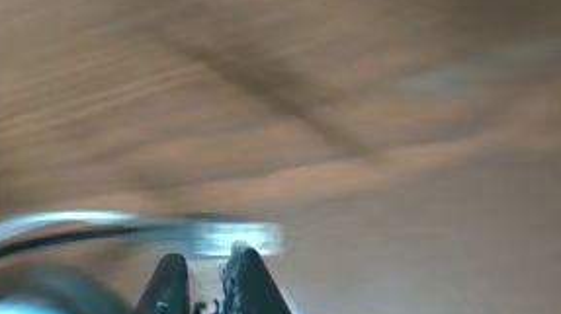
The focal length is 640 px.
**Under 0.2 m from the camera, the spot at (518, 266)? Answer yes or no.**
no

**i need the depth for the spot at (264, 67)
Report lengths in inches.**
13.2

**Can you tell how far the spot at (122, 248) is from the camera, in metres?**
0.340

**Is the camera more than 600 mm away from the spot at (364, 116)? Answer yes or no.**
no

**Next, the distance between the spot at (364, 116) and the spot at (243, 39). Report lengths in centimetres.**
7.6

